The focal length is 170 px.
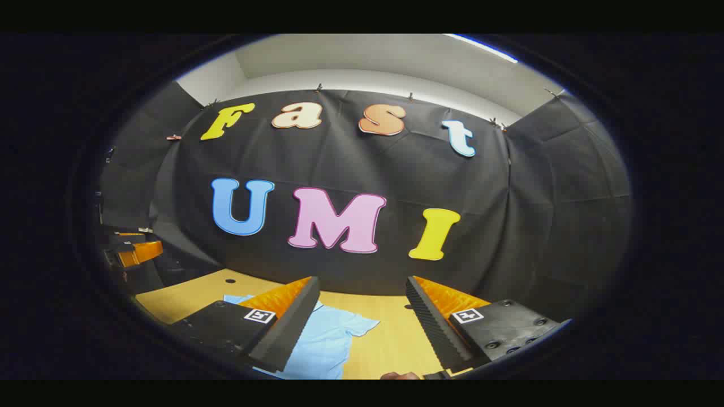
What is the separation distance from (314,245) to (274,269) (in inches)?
10.71

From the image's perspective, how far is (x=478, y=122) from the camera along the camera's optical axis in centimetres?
62.9

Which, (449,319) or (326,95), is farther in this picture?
(326,95)

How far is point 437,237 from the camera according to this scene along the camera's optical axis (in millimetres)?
719

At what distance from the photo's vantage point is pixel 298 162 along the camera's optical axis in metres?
0.648

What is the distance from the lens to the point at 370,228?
70.3 centimetres

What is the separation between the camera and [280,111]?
24.09 inches

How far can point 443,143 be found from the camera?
2.165 feet

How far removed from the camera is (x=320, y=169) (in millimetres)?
659

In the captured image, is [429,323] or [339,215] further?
[339,215]

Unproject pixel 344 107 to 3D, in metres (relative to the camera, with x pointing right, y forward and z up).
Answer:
(-0.085, 0.632, 0.582)

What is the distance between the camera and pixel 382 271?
0.738 meters

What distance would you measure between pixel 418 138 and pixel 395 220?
0.432 metres

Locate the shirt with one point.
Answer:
(322, 345)

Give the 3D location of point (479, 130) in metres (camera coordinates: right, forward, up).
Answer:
(0.660, 0.637, 0.554)

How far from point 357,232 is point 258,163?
0.580 metres

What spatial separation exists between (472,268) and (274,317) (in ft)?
3.203
